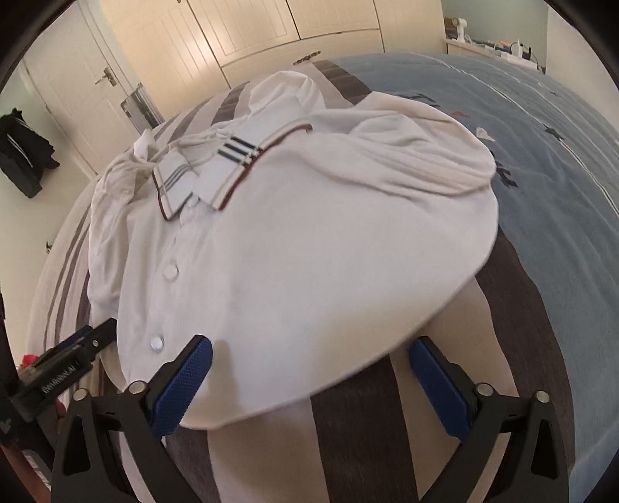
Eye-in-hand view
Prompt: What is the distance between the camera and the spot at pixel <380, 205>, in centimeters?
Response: 11.8 cm, roughly.

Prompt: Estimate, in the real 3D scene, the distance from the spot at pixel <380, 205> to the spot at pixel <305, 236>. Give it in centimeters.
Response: roughly 4.2 cm

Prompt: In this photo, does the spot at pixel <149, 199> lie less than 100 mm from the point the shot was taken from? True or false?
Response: false

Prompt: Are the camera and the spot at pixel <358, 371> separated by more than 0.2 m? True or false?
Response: false

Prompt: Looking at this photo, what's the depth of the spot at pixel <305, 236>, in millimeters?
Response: Roughly 119 mm.

